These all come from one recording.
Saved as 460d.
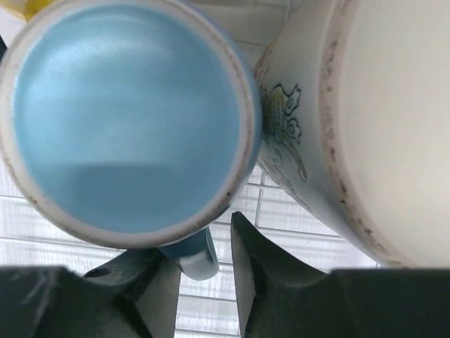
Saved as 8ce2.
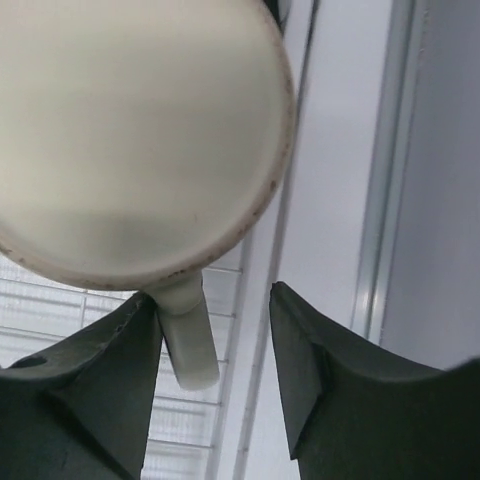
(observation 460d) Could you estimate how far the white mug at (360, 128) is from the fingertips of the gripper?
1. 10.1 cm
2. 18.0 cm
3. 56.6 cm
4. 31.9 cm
1.
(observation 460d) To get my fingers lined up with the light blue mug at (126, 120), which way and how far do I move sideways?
2.0 cm to the left.
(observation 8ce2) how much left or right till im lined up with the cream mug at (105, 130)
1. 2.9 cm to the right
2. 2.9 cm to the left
2.
